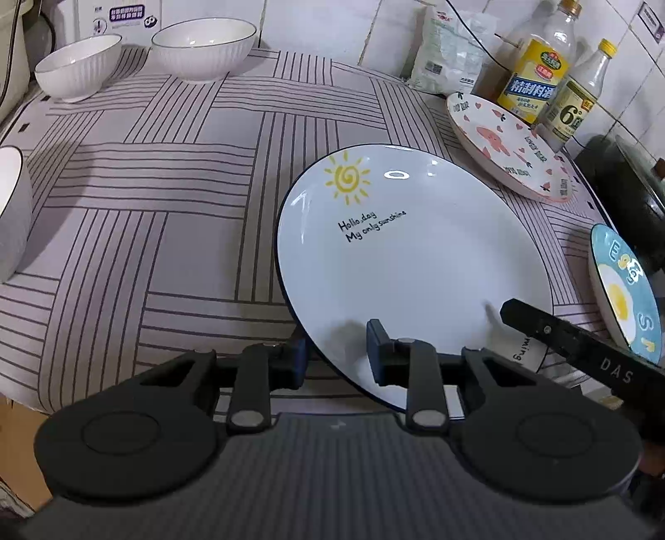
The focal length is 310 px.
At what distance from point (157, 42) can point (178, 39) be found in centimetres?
4.0

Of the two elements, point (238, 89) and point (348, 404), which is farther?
point (238, 89)

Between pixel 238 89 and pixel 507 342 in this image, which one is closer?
pixel 507 342

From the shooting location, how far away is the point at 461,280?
208 millimetres

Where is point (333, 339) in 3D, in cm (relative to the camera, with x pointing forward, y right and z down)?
(15.2, -0.1, 4.0)

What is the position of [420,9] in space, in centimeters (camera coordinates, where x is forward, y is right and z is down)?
(31.7, 11.8, -34.6)

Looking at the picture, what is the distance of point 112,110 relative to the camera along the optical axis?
236 mm

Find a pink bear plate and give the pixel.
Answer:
[507, 146]

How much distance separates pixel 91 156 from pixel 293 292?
0.227 metres

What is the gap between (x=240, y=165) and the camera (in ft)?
0.758

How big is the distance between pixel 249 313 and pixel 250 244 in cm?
4.7

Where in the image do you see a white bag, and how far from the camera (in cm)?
[445, 58], 33.5 cm

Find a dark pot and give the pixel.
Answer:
[628,195]

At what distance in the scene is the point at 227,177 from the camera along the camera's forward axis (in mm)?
221

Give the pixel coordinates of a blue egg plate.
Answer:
(624, 291)

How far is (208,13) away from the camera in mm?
296

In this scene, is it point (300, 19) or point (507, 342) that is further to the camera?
point (300, 19)

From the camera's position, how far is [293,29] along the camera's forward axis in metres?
0.340

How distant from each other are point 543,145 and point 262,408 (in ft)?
1.564

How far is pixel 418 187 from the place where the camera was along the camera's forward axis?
0.232 meters

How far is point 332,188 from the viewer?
0.668ft
